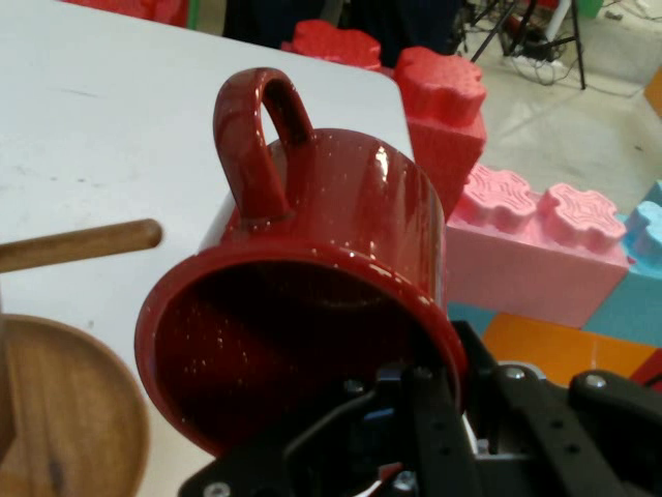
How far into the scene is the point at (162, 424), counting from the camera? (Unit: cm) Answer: Approximately 33.7 cm.
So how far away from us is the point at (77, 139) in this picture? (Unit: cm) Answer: Approximately 49.8 cm.
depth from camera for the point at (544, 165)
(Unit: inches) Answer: Approximately 79.2 in.
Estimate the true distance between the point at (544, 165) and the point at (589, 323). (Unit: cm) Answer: Approximately 101.4 cm.
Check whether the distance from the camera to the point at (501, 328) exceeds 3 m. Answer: No.
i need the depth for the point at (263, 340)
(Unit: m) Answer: Approximately 0.217 m.
